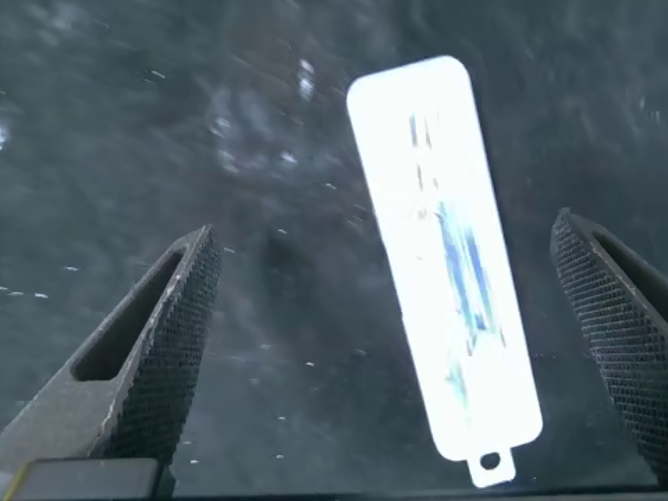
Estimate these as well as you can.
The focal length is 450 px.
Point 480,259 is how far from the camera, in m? about 0.142 m
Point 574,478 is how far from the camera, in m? about 0.163 m
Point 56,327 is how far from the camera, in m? about 0.154 m
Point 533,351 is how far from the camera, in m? about 0.156 m
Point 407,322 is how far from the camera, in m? about 0.145 m
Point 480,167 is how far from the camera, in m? about 0.139 m
